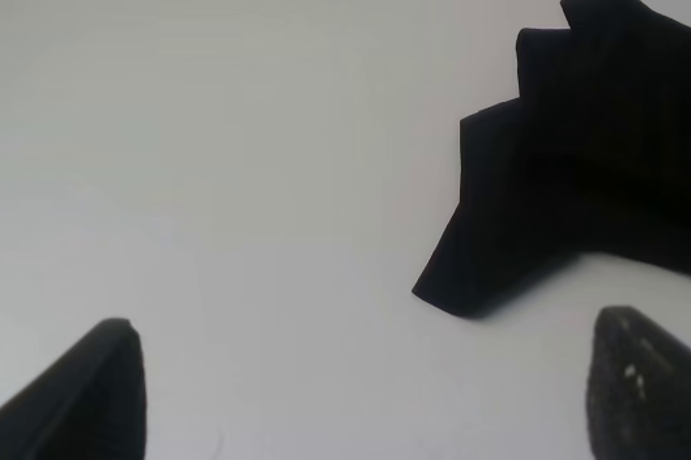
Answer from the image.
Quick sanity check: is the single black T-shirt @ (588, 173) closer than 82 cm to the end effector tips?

Yes.

